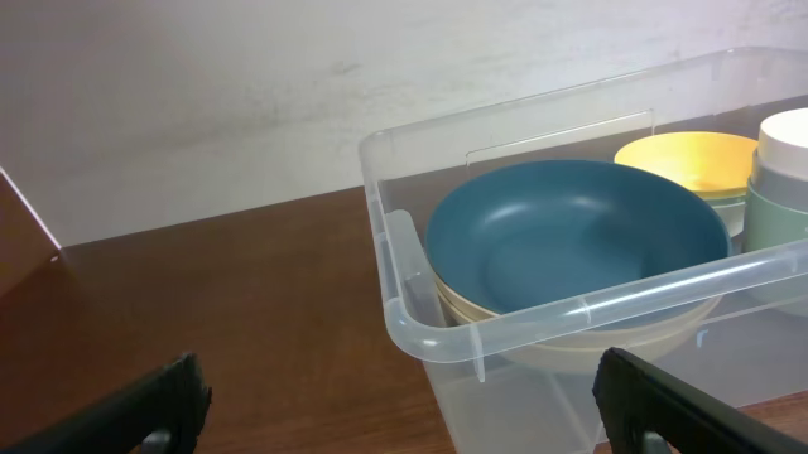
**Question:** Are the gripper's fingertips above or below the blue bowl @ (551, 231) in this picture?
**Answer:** below

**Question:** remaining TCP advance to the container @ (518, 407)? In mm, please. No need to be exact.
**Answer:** 112 mm

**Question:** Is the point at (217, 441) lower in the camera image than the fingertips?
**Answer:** yes

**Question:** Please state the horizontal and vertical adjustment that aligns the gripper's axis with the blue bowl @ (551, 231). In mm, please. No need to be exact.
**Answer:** 132 mm right, 94 mm down

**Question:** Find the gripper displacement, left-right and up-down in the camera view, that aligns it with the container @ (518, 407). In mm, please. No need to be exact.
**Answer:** 72 mm right, 145 mm down

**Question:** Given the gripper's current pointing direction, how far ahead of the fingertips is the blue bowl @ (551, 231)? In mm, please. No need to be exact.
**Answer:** 262 mm

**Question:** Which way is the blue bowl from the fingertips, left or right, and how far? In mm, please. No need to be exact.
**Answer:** 132 mm right

